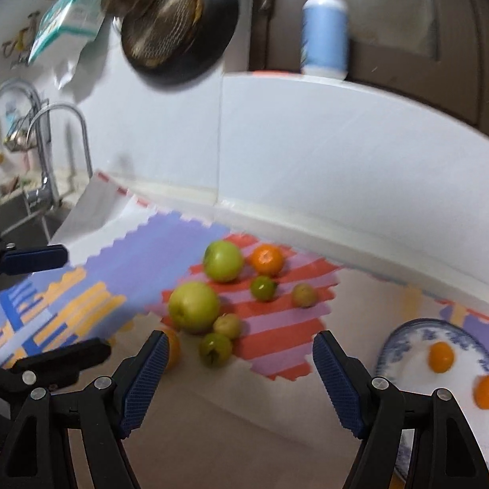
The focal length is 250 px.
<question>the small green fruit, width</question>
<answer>3 cm</answer>
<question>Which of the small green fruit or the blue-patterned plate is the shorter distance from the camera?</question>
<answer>The small green fruit</answer>
